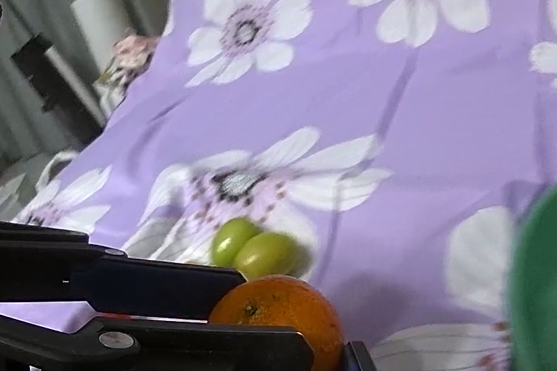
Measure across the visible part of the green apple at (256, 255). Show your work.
Real size ≈ 4.2 cm
Edge pixels: (233, 259), (300, 250)
Apparent size = √((300 − 233)² + (259 − 250)²) = 68 px
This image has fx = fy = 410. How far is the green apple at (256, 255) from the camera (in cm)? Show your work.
Distance = focal length × real size ÷ apparent size = 410 × 4.2 ÷ 68 = 25.3 cm
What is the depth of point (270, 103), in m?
0.475
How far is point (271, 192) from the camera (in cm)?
30.0
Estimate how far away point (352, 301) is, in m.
0.234
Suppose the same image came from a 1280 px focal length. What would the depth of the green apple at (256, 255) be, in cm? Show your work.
Distance = focal length × real size ÷ apparent size = 1280 × 4.2 ÷ 68 = 79.1 cm
